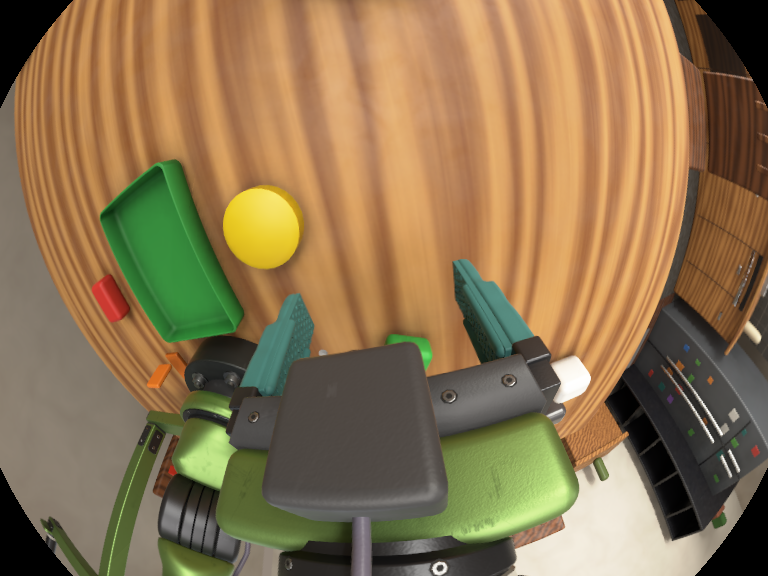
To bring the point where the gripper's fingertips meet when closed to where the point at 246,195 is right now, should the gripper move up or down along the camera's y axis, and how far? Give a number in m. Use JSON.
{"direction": "up", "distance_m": 0.080}

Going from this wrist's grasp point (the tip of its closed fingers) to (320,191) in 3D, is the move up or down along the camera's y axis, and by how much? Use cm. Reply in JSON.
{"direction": "up", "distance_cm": 8.6}

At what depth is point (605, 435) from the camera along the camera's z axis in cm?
152.8

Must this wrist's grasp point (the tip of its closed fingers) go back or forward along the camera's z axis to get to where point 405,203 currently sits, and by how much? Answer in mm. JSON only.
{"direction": "forward", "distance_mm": 53}

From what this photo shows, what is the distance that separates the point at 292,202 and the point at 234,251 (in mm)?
70

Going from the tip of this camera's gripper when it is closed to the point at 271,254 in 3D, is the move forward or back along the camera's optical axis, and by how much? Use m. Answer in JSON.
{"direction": "forward", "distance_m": 0.046}

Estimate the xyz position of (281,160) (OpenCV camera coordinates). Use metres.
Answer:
(-0.086, -0.107, 0.184)

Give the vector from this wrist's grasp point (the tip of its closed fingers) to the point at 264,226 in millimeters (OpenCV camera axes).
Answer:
(-95, -55, 32)

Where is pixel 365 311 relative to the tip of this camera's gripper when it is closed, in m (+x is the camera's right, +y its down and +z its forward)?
(-0.016, 0.020, 0.110)

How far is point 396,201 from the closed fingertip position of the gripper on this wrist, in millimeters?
95

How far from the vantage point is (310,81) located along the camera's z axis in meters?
0.151

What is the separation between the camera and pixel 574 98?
0.497 ft

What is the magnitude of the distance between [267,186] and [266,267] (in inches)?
2.84

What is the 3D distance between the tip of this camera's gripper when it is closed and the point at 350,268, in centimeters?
9.1

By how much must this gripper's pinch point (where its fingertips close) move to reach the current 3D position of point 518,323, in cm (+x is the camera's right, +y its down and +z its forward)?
(5.7, 1.0, -6.6)

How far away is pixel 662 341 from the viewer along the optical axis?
4.671 feet

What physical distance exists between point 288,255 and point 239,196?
0.067 metres

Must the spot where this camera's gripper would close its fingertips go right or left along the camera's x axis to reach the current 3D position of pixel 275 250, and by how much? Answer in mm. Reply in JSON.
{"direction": "left", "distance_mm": 89}

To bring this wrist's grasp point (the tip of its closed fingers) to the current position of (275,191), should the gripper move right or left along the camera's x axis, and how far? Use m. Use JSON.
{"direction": "left", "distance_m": 0.085}

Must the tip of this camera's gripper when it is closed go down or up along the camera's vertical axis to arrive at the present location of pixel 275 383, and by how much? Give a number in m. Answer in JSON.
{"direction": "down", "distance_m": 0.036}
